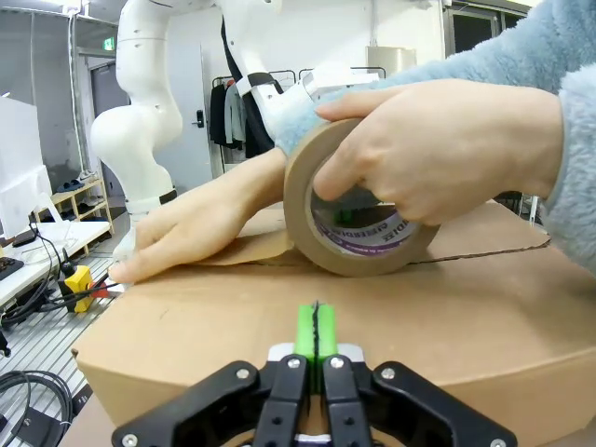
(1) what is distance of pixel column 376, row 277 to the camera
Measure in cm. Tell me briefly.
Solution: Around 21.8 cm.
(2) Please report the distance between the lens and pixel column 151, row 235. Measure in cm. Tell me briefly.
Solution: About 24.2 cm from the camera.
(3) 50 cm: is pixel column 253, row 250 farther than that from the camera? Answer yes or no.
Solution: no
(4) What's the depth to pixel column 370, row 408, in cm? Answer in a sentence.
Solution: The depth is 9.9 cm.
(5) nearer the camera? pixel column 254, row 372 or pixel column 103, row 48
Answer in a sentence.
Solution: The nearer one is pixel column 254, row 372.
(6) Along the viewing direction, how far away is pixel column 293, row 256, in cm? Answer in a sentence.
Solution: The camera is 25.3 cm from pixel column 293, row 256.
